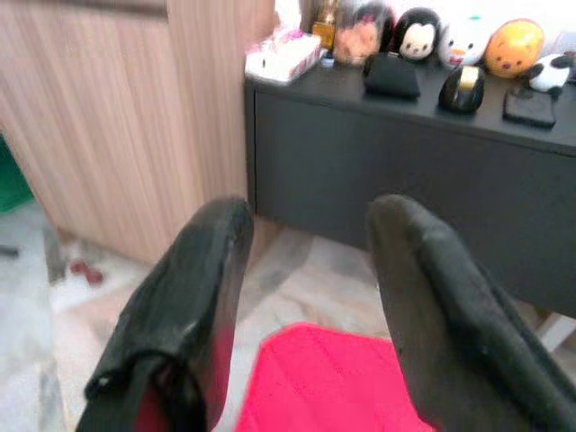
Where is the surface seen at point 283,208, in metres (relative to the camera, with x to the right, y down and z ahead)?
(-0.007, -0.007, 0.876)

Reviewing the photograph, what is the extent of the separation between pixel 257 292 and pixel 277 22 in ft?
2.241

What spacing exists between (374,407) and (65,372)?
0.774 m

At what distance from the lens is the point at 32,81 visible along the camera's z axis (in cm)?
72.4

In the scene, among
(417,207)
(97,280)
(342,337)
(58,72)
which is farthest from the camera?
(97,280)

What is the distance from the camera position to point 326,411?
35.3 cm

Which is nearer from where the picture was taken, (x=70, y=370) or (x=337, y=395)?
(x=337, y=395)

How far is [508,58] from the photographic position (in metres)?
0.783

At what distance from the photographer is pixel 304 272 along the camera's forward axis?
42.81 inches

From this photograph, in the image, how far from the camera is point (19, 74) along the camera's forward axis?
72.9 centimetres

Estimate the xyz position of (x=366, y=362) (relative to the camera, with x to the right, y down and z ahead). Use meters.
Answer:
(0.088, 0.166, 0.397)

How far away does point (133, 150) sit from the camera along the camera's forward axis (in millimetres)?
718

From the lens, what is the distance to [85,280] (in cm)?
102.3

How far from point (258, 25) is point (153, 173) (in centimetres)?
36.5

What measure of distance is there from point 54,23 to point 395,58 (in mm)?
639

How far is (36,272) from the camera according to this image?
104.1cm

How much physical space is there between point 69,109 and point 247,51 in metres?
0.376

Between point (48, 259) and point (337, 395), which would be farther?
point (48, 259)

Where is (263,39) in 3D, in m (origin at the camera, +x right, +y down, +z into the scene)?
(-0.048, -0.354, 0.742)

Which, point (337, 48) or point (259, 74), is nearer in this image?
point (259, 74)

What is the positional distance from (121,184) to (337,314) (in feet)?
2.067

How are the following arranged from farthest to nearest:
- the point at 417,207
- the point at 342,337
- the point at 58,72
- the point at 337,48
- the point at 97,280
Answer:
the point at 97,280
the point at 337,48
the point at 58,72
the point at 342,337
the point at 417,207

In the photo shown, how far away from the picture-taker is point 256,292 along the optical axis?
40.24 inches
